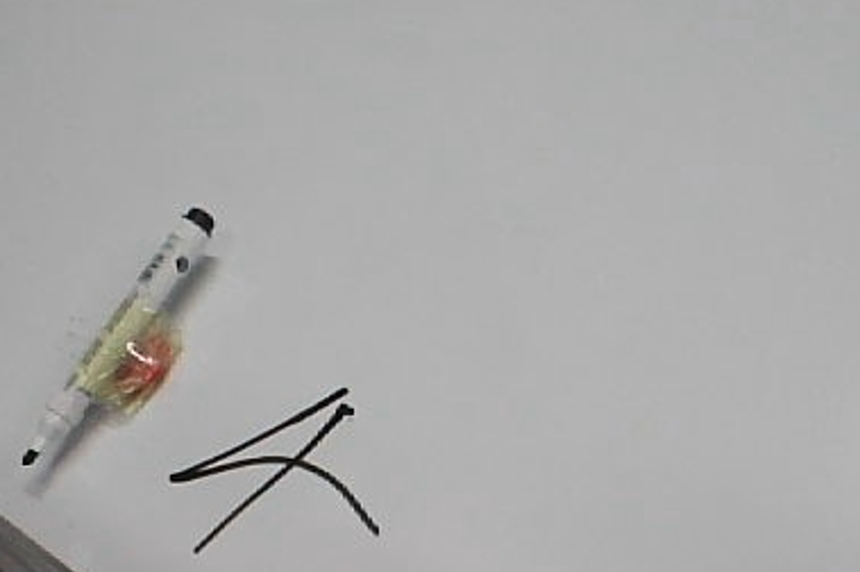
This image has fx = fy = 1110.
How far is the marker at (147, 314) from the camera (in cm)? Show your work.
True size ≈ 12.5 cm
Opposite edges: (47, 458), (213, 222)
Size in the image = √((213 - 47)² + (458 - 222)²) = 289 px
Depth = focal length × true size / size in the image = 1110 × 12.5 / 289 = 48.0 cm
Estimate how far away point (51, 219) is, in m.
0.554
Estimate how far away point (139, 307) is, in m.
0.467
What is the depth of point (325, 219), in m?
0.476
